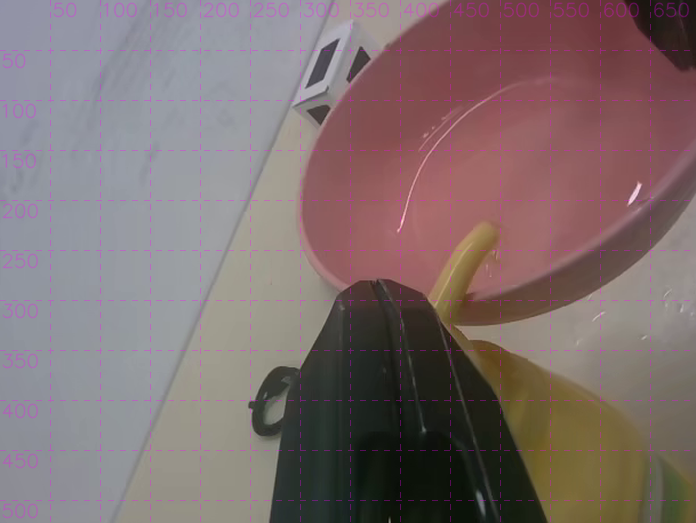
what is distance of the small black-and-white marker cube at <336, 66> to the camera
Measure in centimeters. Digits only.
49.3

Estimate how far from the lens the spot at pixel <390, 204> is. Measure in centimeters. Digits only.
20.4

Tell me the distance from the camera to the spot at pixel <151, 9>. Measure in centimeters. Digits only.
56.6

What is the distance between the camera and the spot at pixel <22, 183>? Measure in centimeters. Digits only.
49.1

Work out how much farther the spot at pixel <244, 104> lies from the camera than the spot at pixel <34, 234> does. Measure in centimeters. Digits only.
15.4

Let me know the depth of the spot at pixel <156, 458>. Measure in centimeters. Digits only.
51.9

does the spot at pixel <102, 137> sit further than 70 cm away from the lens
No.

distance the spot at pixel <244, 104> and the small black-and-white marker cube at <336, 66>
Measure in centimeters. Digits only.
21.4

